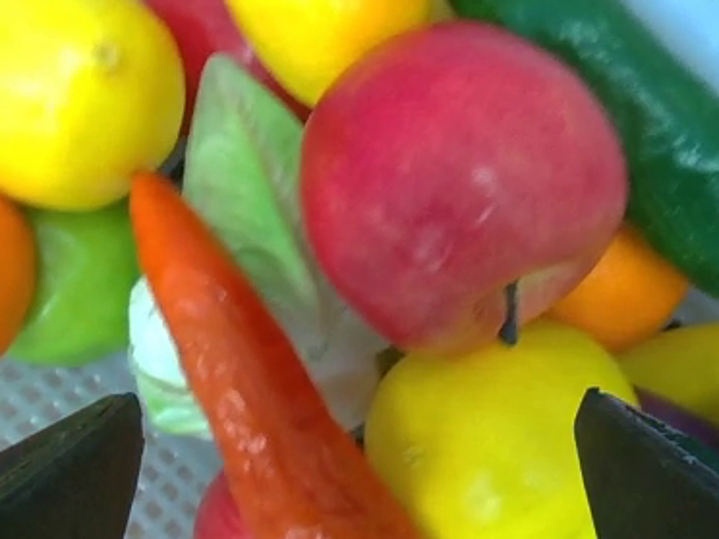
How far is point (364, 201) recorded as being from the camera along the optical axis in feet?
0.524

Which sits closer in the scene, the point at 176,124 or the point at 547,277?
the point at 547,277

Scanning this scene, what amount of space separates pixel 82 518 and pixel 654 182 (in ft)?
0.525

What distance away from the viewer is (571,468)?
191mm

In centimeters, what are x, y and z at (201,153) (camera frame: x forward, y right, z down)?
(21.9, -4.5, -3.3)

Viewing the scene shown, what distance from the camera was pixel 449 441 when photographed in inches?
7.71

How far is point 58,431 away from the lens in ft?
0.386

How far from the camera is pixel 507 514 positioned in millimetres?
191

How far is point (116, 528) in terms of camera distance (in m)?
0.133

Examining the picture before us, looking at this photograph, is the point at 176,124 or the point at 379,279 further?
the point at 176,124

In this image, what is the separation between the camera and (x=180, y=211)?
0.200 m

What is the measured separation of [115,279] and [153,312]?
0.027 metres

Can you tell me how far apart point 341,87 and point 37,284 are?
0.123 metres

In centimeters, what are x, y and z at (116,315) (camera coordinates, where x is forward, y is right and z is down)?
(25.5, -8.1, 1.6)

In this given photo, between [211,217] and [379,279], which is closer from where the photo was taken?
[379,279]

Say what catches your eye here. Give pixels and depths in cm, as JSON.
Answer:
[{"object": "cucumber", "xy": [658, 132], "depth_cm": 19.7}, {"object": "red apple", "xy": [464, 182], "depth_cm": 15.2}, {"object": "orange carrot", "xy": [283, 441], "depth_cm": 18.6}, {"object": "yellow lemon", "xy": [486, 451], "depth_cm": 19.2}]

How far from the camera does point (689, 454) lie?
0.105 metres

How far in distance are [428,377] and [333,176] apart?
0.218 feet
